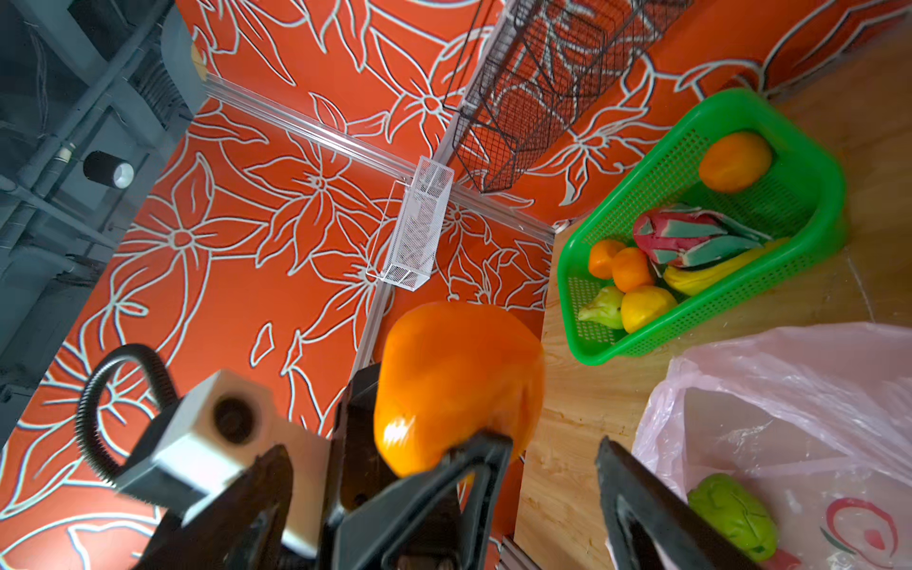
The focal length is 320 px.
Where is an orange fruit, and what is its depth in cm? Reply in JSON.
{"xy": [736, 163], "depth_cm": 42.5}
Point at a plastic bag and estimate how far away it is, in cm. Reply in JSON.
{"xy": [783, 408], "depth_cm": 18.8}
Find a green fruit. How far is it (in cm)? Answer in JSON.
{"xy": [723, 503], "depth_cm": 32.1}
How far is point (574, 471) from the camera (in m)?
0.59
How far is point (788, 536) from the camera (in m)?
0.32
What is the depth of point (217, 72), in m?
0.71
